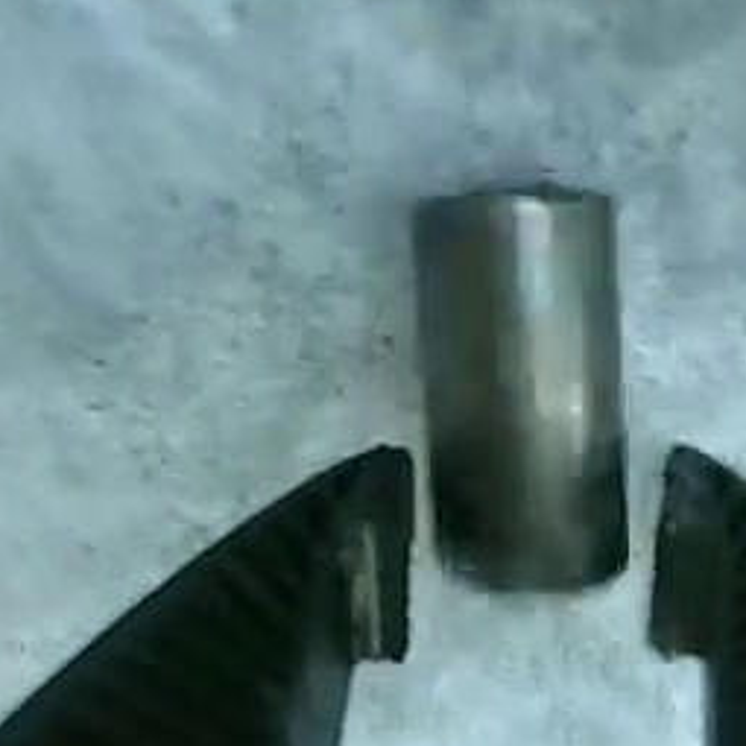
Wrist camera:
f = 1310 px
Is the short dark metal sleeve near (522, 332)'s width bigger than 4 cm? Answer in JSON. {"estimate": false}
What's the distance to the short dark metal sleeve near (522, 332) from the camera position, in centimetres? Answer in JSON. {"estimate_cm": 11.7}
